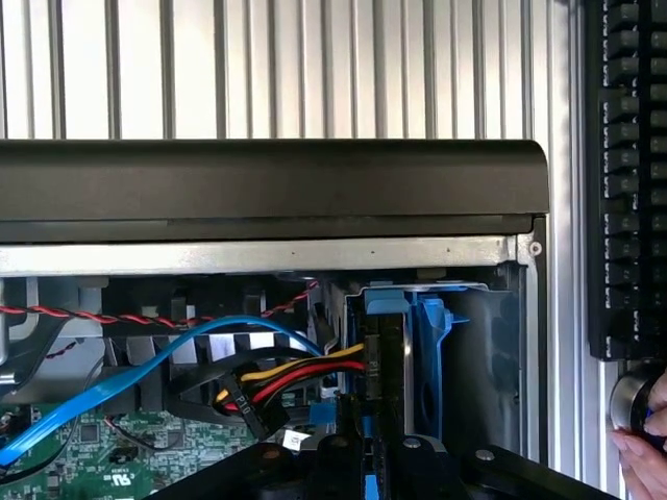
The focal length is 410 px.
From where the camera stands, is pixel 550,144 or pixel 509,171 closer?
=> Pixel 509,171 is closest.
depth of pixel 226,305 relative to the disk located at 400,355, how much more
(in mm)
=> That's about 41 mm.
In this picture, how far from the camera is pixel 488,229, in mm?
=> Maybe 150 mm.
Estimate depth: pixel 63,408. (in mm)
=> About 168 mm from the camera.
